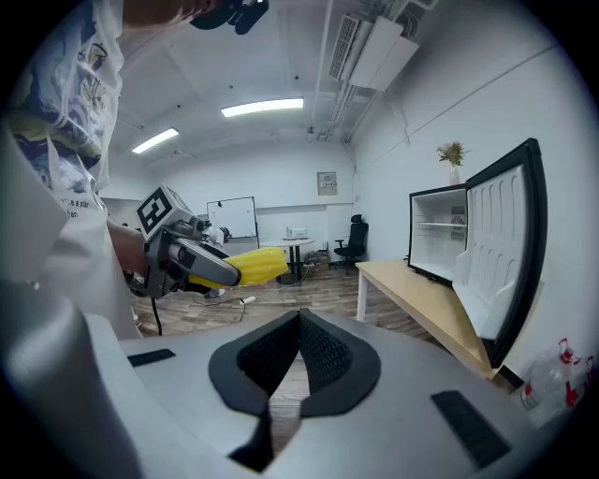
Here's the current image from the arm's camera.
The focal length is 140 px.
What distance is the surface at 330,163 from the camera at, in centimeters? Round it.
approx. 302 cm

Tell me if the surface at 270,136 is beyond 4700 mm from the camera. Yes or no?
no

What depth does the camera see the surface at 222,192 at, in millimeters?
approx. 2998 mm

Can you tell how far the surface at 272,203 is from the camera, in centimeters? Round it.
approx. 311 cm

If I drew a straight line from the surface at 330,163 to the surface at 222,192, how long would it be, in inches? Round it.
approx. 104 in

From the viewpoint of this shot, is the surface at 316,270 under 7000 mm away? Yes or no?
yes

